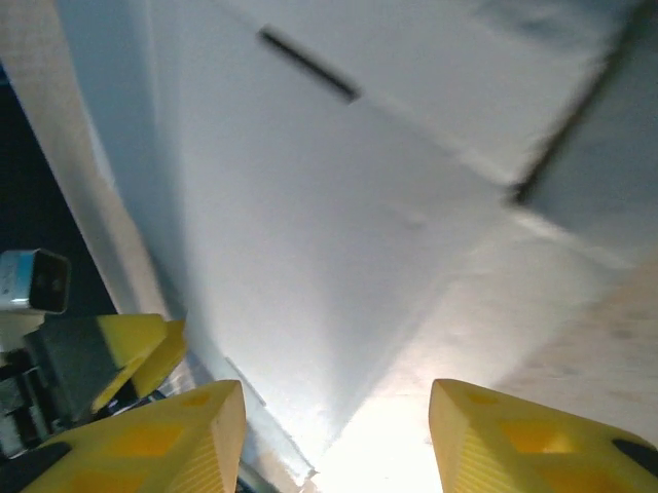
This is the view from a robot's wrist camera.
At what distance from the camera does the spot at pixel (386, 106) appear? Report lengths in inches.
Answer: 4.4in.
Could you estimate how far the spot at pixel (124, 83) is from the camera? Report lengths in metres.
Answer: 0.243m.
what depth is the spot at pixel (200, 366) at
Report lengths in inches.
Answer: 14.5in.
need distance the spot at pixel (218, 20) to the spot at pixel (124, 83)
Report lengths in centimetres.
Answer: 12.4cm.
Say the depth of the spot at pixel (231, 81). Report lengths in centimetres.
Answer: 16.1cm.
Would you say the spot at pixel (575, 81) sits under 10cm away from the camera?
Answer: Yep.
